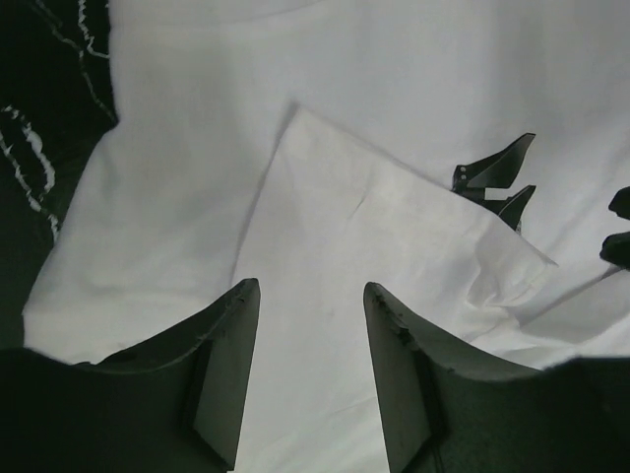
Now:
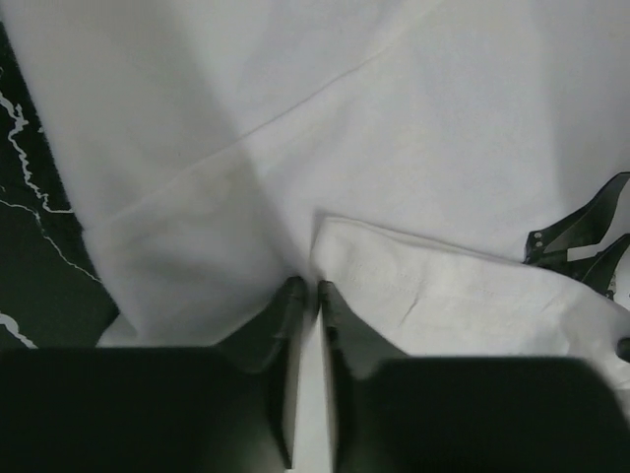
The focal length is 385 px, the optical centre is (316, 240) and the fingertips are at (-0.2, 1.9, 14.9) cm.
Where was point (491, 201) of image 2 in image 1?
[429, 131]
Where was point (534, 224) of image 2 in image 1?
[460, 159]
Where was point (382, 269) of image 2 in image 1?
[339, 165]
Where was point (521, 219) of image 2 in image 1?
[451, 152]
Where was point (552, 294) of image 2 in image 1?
[471, 223]
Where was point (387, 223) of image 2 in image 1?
[346, 126]
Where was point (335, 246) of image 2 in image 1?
[304, 135]
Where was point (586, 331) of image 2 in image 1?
[495, 261]
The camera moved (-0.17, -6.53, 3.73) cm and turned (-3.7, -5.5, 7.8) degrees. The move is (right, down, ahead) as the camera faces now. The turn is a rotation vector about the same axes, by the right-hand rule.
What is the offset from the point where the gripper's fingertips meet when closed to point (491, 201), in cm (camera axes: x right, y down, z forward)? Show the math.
In image 1: (429, 131)
Lens distortion: small
Without the rotation = (429, 131) rotated by (3.7, 5.5, -7.8) degrees = (455, 82)
Shift in y = 82 − 201 = -119 px
Pixels from centre = 82 − 240 = -158 px
Depth = (focal length × move down − pixels from centre × move ahead) / shift = (385 × (-6.53) − (-158) × 3.73) / (-119) = (-2514.05 − (-589.34)) / (-119) = -1924.71 / (-119) = 16.2 cm
Right of the camera = (x − centre x) × depth / focal length = (491 − 316) × 16.2 / 385 = 7.4 cm
Down from the camera = (y − centre y) × depth / focal length = (201 − 240) × 16.2 / 385 = -1.6 cm
Offset = (right, down, depth) − fingertips = (7.4, -1.6, 16.2) − (-0.2, 1.9, 14.9) = (7.6, -3.5, 1.3) cm
Between the fingers? no
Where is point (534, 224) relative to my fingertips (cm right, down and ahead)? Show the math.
In image 1: (460, 159)
Lens distortion: small
Without the rotation = (460, 159) rotated by (3.7, 5.5, -7.8) degrees = (492, 106)
Shift in y = 106 − 224 = -118 px
Pixels from centre = 106 − 240 = -134 px
Depth = (focal length × move down − pixels from centre × move ahead) / shift = (385 × (-6.53) − (-134) × 3.73) / (-118) = (-2514.05 − (-499.82)) / (-118) = -2014.23 / (-118) = 17.1 cm
Right of the camera = (x − centre x) × depth / focal length = (534 − 316) × 17.1 / 385 = 9.7 cm
Down from the camera = (y − centre y) × depth / focal length = (224 − 240) × 17.1 / 385 = -0.7 cm
Offset = (right, down, depth) − fingertips = (9.7, -0.7, 17.1) − (-0.2, 1.9, 14.9) = (9.9, -2.6, 2.2) cm
Between the fingers? no
